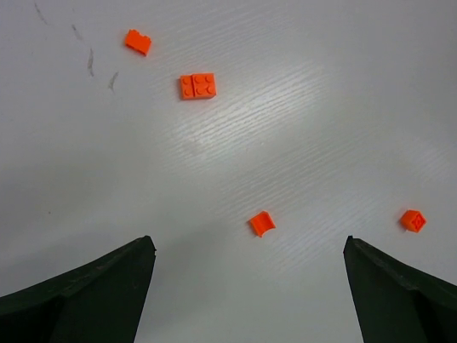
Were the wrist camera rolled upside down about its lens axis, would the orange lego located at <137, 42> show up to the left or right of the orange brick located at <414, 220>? right
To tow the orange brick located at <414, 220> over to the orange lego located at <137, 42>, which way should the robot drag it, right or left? left
